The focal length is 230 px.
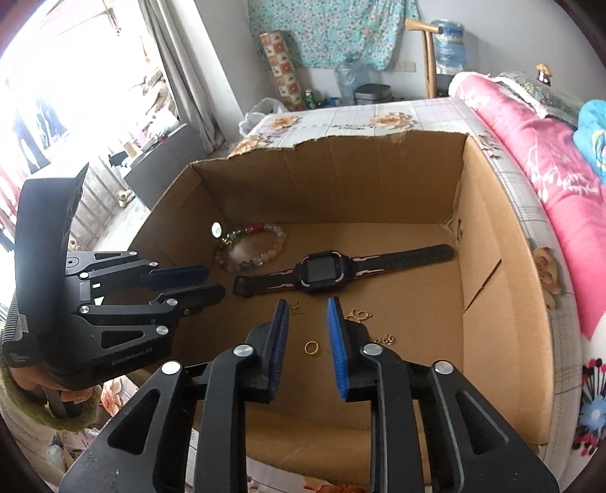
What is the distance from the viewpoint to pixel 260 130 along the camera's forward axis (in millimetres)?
539

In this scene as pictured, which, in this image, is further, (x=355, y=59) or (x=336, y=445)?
(x=355, y=59)

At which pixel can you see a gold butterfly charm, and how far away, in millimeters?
[358,315], 200 millimeters

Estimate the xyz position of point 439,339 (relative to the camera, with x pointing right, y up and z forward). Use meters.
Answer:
(0.110, -0.077, 0.165)

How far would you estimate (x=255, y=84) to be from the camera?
1533mm

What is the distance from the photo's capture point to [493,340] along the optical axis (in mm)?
102

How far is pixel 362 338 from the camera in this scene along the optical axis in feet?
0.287

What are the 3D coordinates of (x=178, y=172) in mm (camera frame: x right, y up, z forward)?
(-897, 526, 1357)

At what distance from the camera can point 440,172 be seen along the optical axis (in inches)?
7.14

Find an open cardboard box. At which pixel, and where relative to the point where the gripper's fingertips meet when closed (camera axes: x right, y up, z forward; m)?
[341,182], offset (0.030, 0.102, 0.093)

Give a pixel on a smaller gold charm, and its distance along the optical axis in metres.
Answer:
(295, 307), 0.220 metres

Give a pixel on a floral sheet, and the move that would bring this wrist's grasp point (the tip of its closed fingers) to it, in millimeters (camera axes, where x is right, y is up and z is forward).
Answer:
(379, 118), offset (153, 326, 312)

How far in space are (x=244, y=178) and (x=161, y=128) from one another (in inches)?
62.50

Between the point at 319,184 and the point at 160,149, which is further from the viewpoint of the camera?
the point at 160,149

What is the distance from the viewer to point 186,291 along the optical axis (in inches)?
5.70

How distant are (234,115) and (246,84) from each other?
11.26 inches

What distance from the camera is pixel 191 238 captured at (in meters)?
0.249

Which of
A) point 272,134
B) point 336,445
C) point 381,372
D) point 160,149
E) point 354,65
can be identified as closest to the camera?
point 381,372

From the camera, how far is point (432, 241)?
22.3 cm

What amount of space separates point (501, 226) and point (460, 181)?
0.092m

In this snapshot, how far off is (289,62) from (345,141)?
188.0 cm

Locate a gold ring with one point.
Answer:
[311,347]

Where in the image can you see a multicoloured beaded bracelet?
[250,247]
